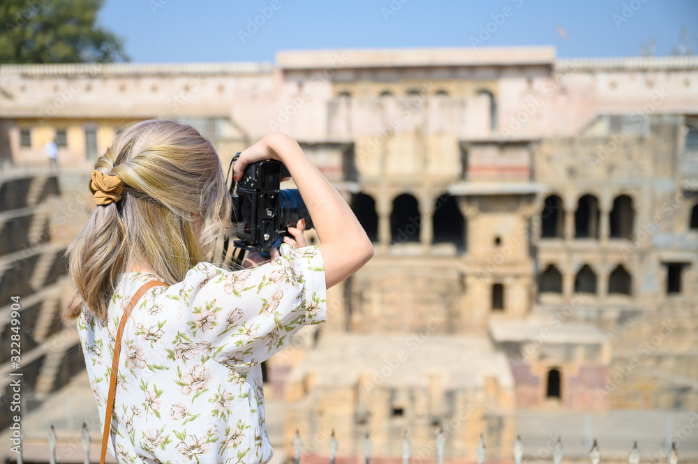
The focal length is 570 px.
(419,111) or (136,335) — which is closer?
(136,335)

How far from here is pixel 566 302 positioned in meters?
18.1

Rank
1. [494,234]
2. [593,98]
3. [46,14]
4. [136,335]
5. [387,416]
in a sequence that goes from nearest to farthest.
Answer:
[136,335]
[387,416]
[494,234]
[593,98]
[46,14]

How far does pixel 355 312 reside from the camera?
17.0 meters

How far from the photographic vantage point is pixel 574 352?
47.1ft

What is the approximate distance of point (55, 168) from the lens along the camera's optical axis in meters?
21.2

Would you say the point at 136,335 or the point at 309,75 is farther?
the point at 309,75

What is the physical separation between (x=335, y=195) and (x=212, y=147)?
0.53 metres

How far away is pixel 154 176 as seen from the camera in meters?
1.90

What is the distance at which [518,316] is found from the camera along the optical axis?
15.9m

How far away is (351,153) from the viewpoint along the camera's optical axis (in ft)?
57.8

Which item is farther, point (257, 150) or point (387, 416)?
point (387, 416)

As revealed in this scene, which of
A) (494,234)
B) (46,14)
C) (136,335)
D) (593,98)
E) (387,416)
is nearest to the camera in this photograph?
(136,335)

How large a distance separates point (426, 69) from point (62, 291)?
14719 mm

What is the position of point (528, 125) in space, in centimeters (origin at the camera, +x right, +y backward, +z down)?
(658, -2092, -390)

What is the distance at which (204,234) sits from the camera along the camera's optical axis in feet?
6.68

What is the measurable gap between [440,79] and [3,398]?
17134 mm

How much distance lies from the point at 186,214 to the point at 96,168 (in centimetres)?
40

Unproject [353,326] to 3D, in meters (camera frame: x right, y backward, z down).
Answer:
(0.14, -17.02, 2.84)

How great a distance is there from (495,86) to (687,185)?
7558 millimetres

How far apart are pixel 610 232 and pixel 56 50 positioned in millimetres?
30387

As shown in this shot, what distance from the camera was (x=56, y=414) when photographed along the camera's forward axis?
45.3 feet

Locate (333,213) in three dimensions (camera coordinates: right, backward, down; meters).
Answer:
(-0.05, -1.84, -0.06)
